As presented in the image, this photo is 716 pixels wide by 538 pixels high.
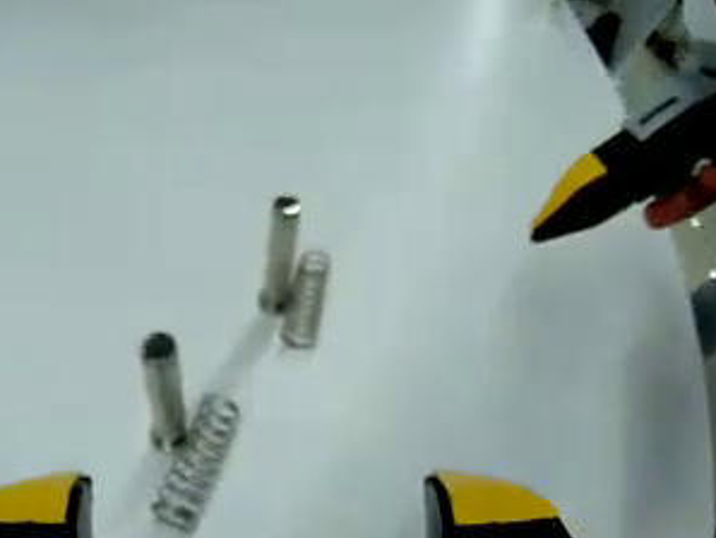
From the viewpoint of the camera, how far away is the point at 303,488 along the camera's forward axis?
174mm

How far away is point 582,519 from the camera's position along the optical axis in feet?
0.60

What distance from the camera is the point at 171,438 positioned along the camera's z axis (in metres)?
0.17

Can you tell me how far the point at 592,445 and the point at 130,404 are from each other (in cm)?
20.3

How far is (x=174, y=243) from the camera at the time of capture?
252 millimetres

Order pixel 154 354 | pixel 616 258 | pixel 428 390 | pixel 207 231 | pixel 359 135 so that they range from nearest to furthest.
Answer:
pixel 154 354 < pixel 428 390 < pixel 207 231 < pixel 616 258 < pixel 359 135

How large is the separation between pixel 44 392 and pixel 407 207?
0.750 feet

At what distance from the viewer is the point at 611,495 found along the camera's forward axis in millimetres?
192

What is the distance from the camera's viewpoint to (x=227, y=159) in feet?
1.05

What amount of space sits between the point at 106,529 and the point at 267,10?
2.101 feet

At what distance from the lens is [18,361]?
0.18 meters

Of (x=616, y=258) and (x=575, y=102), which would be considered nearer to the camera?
(x=616, y=258)

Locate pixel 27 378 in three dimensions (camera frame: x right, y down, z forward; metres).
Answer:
(-0.134, 0.048, 0.175)

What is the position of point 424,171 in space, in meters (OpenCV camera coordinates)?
(0.048, -0.067, 0.353)

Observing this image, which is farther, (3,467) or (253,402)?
(253,402)

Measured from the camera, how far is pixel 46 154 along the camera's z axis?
0.29 meters

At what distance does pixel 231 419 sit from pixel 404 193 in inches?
7.58

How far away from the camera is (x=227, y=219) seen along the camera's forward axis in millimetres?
274

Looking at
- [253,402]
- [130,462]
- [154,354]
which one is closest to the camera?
[154,354]

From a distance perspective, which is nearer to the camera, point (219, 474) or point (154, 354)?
point (154, 354)

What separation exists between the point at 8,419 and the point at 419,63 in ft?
1.68

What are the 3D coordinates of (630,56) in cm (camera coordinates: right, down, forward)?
(63.2, -44.7, 95.1)

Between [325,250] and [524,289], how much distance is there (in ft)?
0.38
